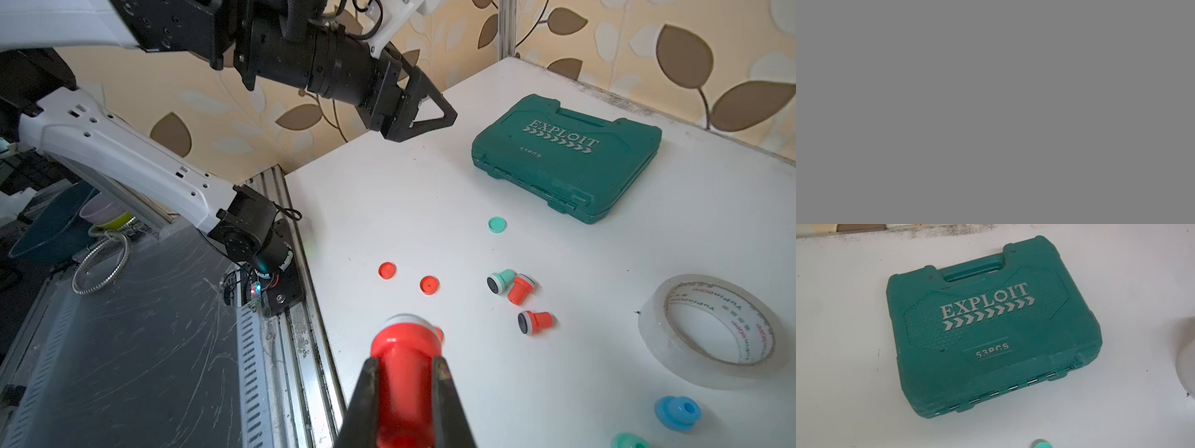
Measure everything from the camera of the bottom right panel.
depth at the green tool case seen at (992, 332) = 302mm
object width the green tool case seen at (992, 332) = 238mm
